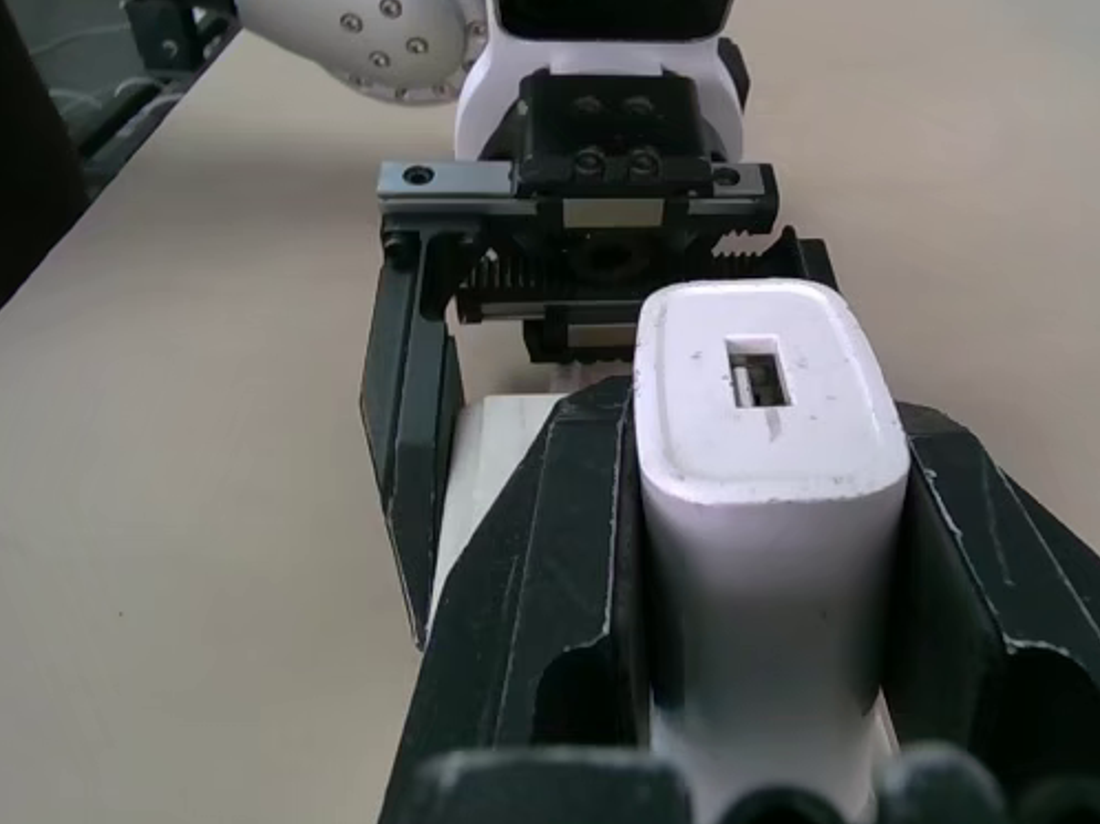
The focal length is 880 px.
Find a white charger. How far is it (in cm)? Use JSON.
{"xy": [763, 460], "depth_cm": 7.1}
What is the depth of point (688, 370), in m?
0.082
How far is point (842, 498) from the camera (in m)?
0.068
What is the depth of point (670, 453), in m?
0.072
